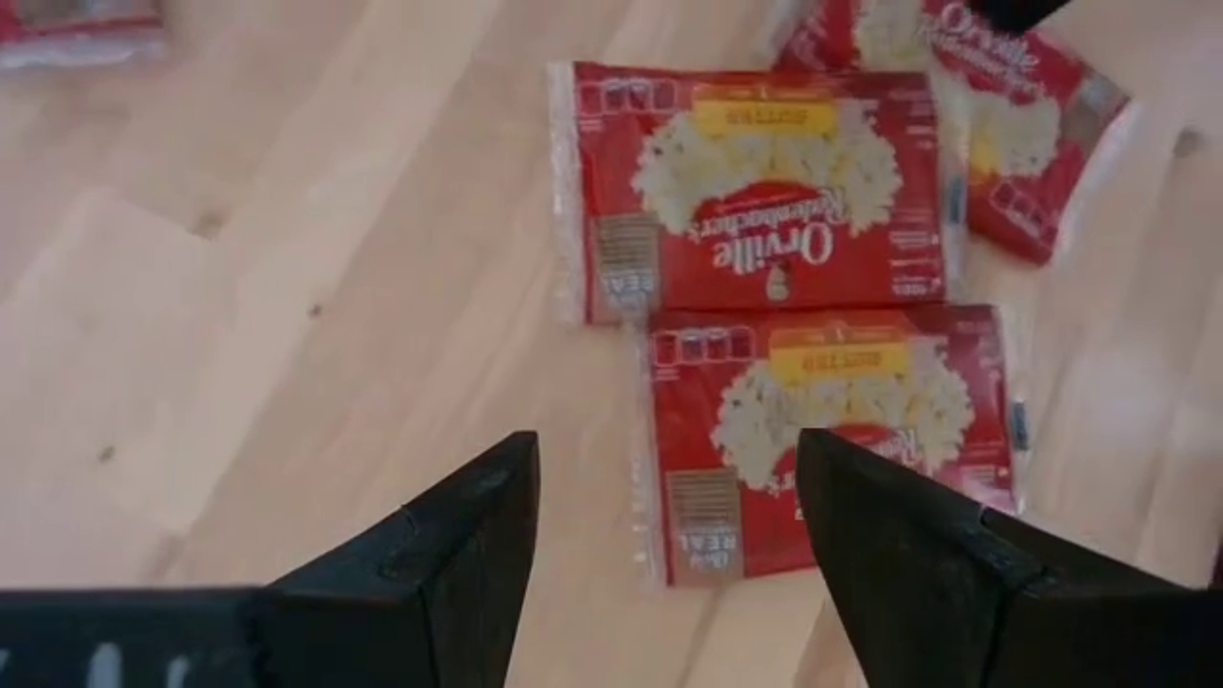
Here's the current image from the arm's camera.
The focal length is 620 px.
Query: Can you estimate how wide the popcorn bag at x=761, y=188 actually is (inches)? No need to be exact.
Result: About 4 in
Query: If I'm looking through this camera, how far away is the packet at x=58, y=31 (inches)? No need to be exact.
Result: About 9 in
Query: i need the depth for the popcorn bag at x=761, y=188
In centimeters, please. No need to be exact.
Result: About 26 cm
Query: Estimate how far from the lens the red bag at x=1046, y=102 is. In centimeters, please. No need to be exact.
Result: About 29 cm
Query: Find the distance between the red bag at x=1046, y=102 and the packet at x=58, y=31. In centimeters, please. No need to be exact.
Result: About 41 cm
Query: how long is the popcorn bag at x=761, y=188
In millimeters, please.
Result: About 183 mm
